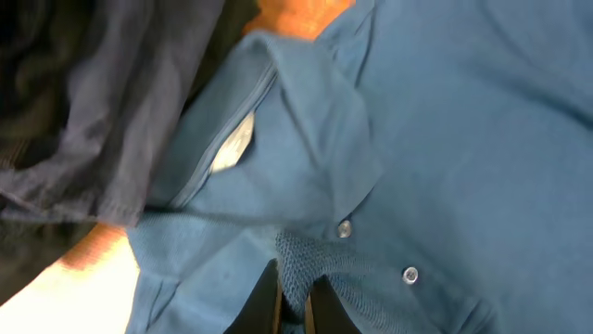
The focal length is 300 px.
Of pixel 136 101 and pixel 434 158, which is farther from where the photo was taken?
pixel 434 158

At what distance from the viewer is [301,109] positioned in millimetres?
207

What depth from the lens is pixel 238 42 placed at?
20.2 cm

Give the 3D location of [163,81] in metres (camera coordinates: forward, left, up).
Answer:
(0.159, 0.071, 0.046)

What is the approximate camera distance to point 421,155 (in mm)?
231

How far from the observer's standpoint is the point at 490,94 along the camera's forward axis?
0.775 ft

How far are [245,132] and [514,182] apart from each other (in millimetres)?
213

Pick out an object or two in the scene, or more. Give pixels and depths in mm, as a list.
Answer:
- collar (315, 121): 211 mm

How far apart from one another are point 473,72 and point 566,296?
189mm

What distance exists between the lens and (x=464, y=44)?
0.23 metres

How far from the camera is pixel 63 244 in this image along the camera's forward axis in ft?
0.55

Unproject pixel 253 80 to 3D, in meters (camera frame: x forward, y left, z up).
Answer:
(0.209, 0.030, 0.060)

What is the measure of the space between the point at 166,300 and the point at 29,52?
0.16 meters

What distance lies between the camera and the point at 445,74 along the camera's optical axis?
0.23 metres

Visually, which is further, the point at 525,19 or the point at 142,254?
the point at 525,19

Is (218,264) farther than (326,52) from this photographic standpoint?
No

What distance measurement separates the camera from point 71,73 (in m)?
0.13
